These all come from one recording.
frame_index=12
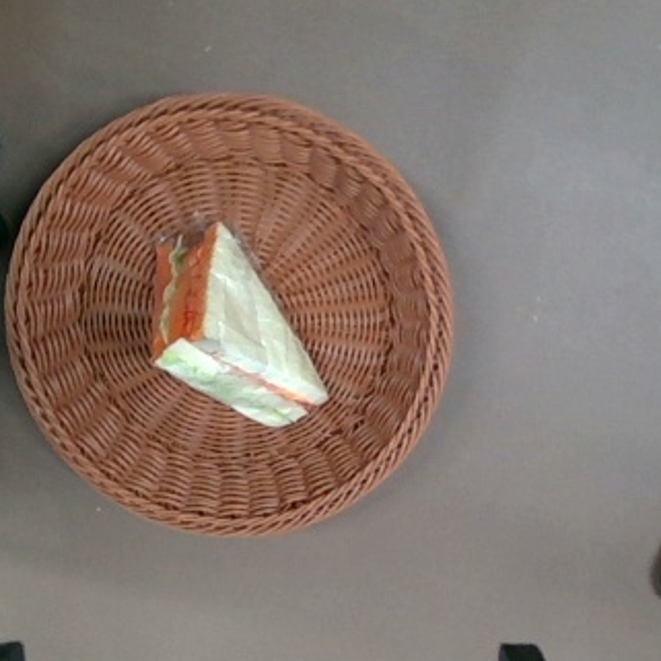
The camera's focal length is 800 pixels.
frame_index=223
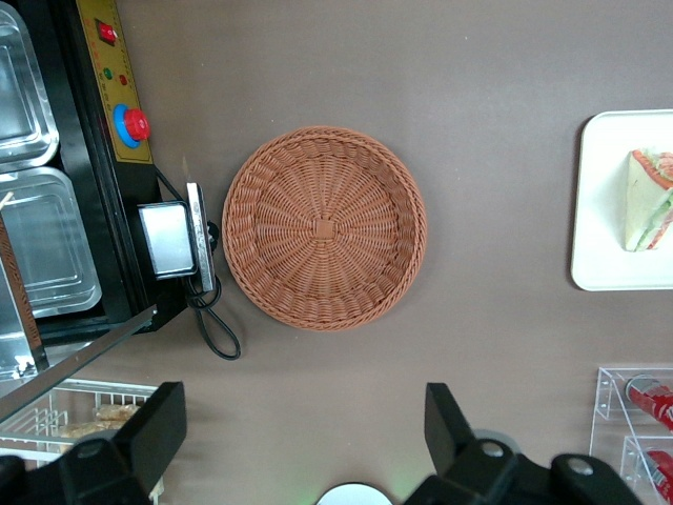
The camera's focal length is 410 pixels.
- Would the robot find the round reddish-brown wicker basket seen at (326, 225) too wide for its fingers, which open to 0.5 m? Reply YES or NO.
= NO.
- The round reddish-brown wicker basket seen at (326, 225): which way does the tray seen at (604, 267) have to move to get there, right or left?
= left
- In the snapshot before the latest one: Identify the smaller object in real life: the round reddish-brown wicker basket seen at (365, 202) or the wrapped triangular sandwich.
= wrapped triangular sandwich
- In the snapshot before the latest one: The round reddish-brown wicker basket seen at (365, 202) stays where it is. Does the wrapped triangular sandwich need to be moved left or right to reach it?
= right
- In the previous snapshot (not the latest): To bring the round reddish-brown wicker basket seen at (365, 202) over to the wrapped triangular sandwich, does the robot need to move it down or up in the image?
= down
